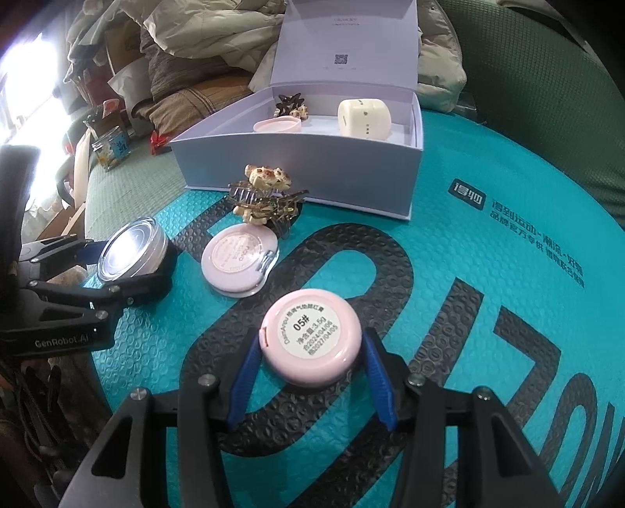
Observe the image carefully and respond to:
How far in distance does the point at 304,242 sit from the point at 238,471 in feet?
0.49

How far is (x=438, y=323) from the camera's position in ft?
0.41

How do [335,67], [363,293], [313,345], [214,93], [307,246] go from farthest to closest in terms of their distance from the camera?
[214,93]
[335,67]
[307,246]
[363,293]
[313,345]

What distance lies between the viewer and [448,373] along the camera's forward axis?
4.18 inches

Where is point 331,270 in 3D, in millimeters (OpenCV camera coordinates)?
(14, 0, 152)

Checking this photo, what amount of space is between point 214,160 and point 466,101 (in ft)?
1.67

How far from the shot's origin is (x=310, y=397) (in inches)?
4.26

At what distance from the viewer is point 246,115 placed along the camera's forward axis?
0.27 metres

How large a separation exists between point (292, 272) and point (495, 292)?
0.14 metres

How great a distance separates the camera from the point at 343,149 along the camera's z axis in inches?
5.55

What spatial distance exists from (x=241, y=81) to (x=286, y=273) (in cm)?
43.2

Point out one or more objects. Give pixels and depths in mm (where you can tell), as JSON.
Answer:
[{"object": "flat pink compact", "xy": [238, 259], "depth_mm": 148}, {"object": "open lilac box", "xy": [297, 176], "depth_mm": 171}, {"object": "small pink round compact", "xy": [311, 342], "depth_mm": 104}, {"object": "glass jar", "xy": [111, 149]}, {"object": "teal mat", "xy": [487, 273], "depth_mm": 137}]

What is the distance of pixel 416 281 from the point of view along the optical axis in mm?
141

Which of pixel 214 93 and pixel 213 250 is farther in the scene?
pixel 214 93

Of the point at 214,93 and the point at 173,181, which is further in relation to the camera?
the point at 214,93

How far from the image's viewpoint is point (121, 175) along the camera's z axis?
31.6cm

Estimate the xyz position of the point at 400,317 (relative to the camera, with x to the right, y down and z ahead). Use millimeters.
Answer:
(52, 27, 130)

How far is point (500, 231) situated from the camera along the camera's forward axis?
0.521ft
